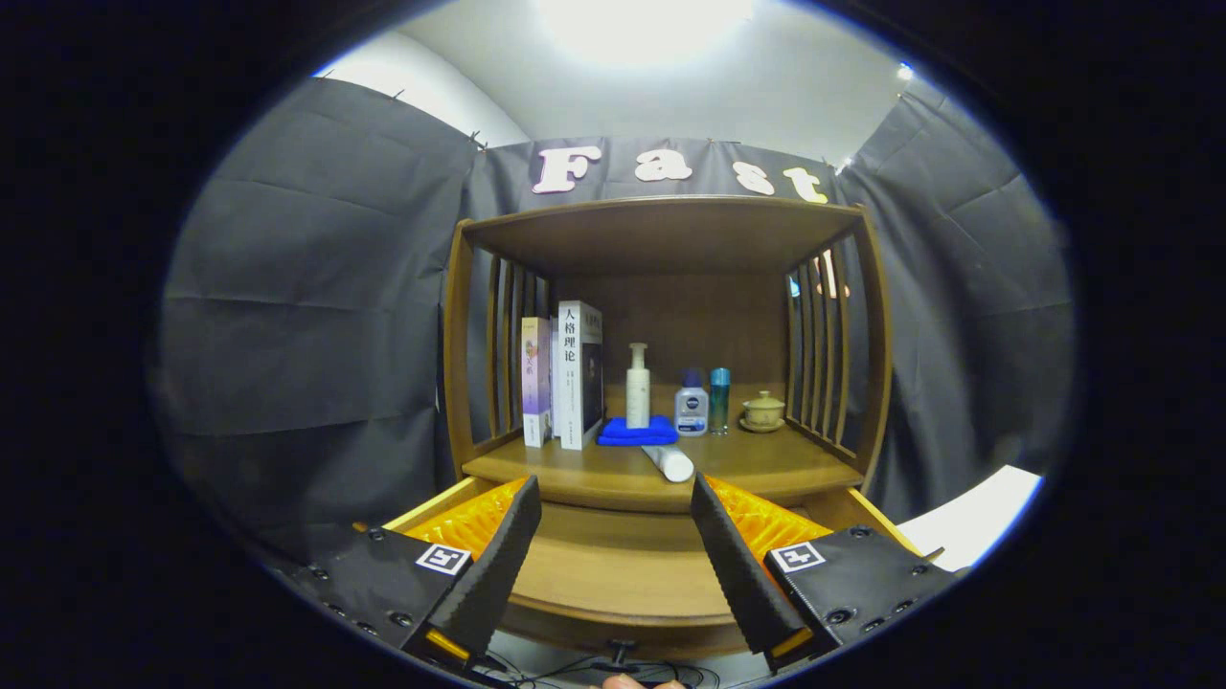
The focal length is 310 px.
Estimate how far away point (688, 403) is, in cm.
53.9
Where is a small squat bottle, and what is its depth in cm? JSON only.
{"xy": [692, 405], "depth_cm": 53.9}
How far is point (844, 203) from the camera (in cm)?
107.2
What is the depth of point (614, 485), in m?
0.347
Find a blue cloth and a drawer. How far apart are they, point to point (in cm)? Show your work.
Blue cloth: at (624, 436), depth ≈ 50.3 cm
Drawer: at (615, 582), depth ≈ 26.6 cm
Gap across the image ≈ 14.2 cm
Depth gap = 50.3 − 26.6 = 23.7 cm
Straight-line distance = √(gap across the image² + depth gap²) = √(14.2² + 23.7²) = 27.6 cm
